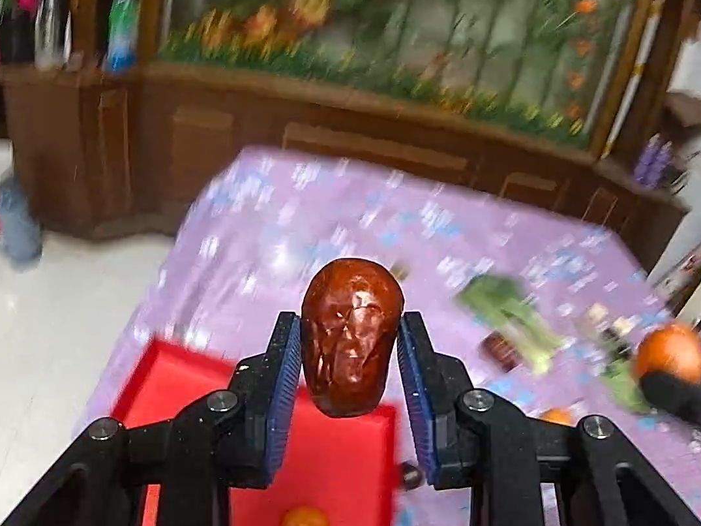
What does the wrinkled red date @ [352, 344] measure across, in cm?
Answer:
2.7
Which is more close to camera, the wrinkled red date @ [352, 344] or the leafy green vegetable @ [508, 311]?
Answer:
wrinkled red date
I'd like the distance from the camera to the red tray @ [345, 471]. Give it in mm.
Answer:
300
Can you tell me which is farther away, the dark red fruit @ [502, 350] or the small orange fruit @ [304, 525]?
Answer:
dark red fruit
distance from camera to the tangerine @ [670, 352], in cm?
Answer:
9.4
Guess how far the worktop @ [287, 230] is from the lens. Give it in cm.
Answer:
58.4
